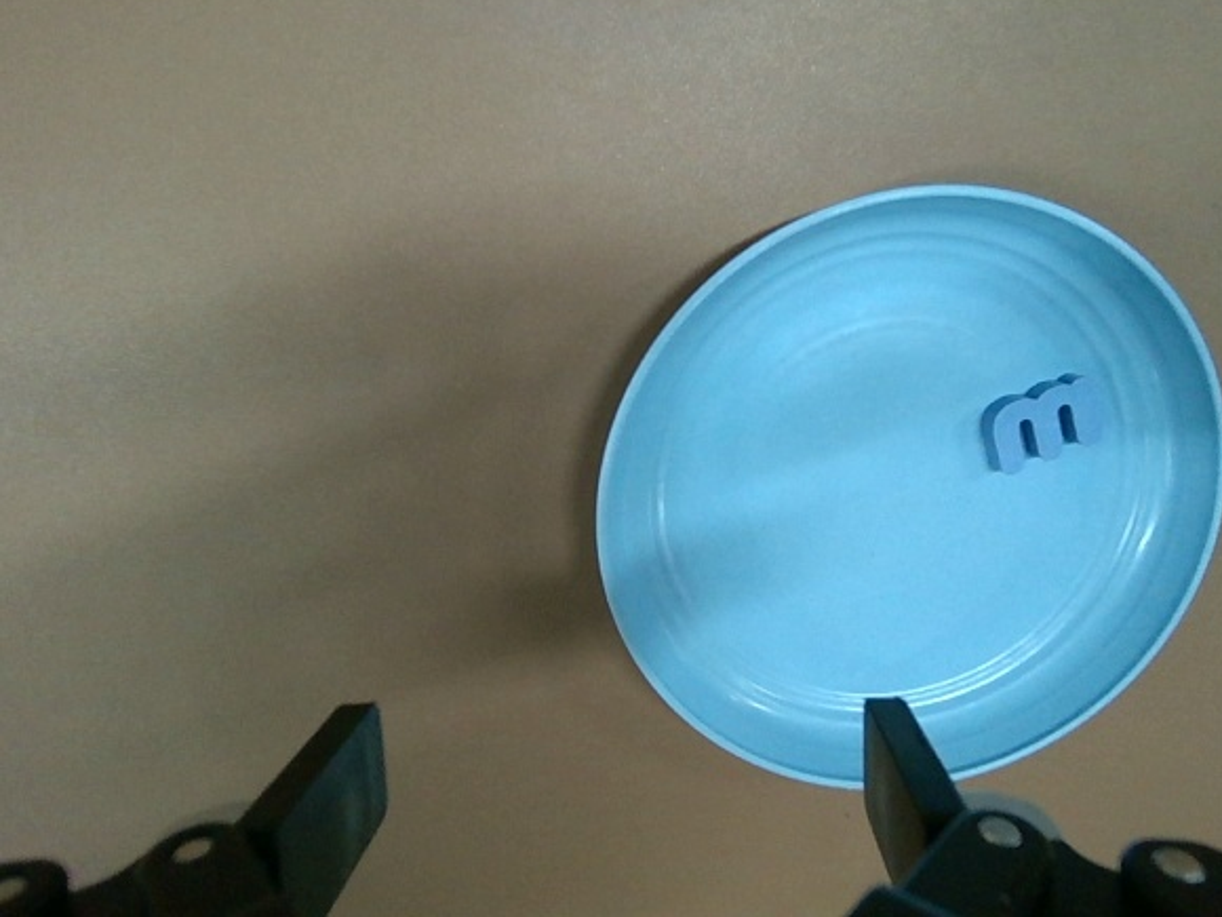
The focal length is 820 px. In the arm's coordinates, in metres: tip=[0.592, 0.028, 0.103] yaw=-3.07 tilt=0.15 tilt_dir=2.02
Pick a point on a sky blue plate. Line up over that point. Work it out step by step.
Sky blue plate: pixel (841, 599)
Where the gripper would land: (624, 540)
Gap right in the picture ≈ 0.073 m
Gap up in the picture ≈ -0.032 m
Picture right, in the arm's axes = (cos(yaw), sin(yaw)) = (cos(-3.07), sin(-3.07)) = (-0.997, -0.072)
Picture up, in the arm's axes = (-sin(yaw), cos(yaw)) = (0.072, -0.997)
Move = gap right × picture right + gap up × picture up = 0.073 × (-0.997, -0.072) + (-0.032) × (0.072, -0.997) = (-0.075, 0.027) m
New position = tip + move = (0.592, 0.028) + (-0.075, 0.027) = (0.517, 0.055) m
Distance to move = √((-0.075)² + 0.027²) = 0.080 m
Lined up already (within 0.02 m)? 0.080 ≥ 0.02, so no
